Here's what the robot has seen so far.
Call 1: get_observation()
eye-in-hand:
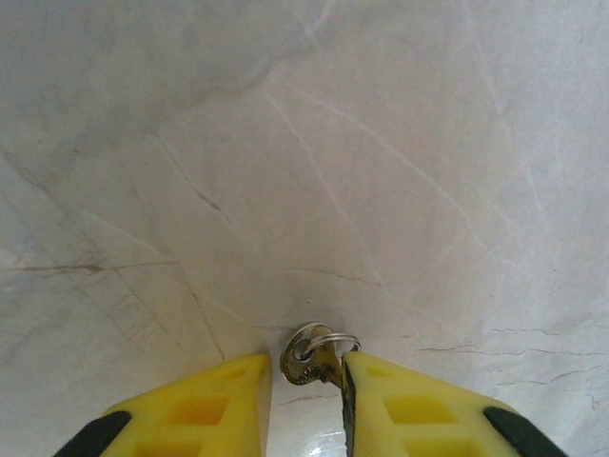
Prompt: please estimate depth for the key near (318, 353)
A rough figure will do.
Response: around 4 inches

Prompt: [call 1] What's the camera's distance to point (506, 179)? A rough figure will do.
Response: around 3 inches

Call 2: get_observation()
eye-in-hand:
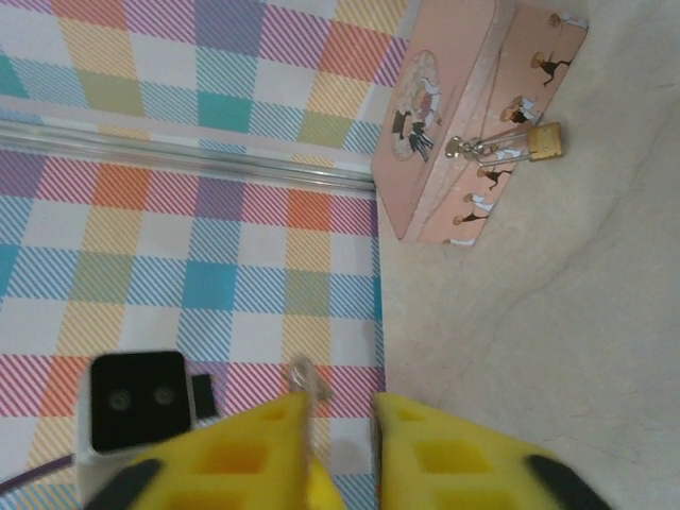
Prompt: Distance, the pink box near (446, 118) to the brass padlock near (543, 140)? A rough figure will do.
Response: around 3 inches

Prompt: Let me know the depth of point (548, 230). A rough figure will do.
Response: around 14 inches

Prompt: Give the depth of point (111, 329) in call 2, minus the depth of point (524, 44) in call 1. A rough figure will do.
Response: 23 inches

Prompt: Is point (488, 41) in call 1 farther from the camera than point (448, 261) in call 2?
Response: no

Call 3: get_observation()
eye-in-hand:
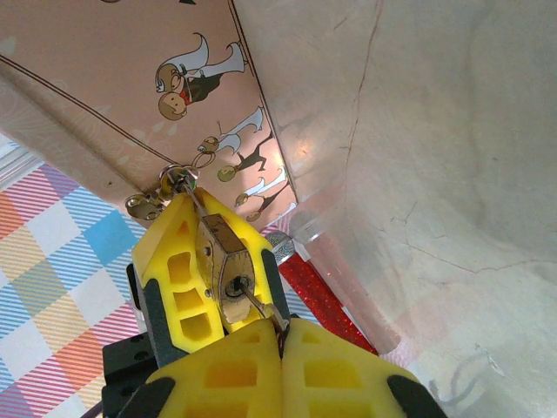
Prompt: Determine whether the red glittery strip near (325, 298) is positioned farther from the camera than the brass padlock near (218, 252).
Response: yes

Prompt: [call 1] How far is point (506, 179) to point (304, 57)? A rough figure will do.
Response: around 2 inches

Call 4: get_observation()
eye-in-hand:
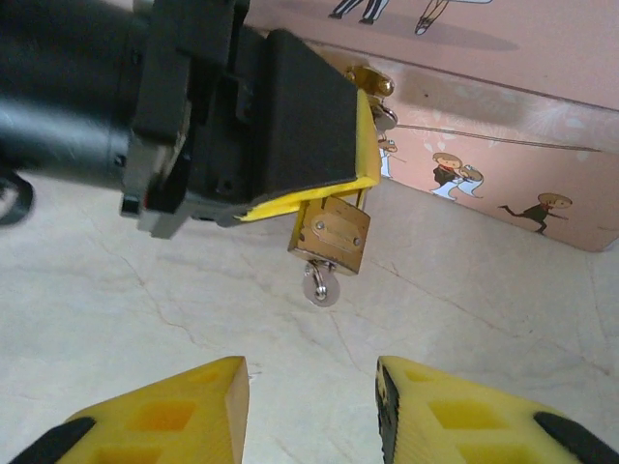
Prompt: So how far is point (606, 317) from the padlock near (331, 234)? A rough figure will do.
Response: around 5 inches

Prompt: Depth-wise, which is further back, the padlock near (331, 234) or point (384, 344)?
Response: point (384, 344)

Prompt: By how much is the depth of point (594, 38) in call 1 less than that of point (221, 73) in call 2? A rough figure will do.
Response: 22 inches

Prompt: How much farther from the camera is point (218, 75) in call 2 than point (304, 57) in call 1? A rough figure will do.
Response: 23 inches

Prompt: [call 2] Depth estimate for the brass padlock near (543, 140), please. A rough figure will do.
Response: around 14 inches

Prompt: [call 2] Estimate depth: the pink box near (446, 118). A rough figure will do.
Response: around 15 inches

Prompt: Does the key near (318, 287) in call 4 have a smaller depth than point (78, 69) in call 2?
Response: yes

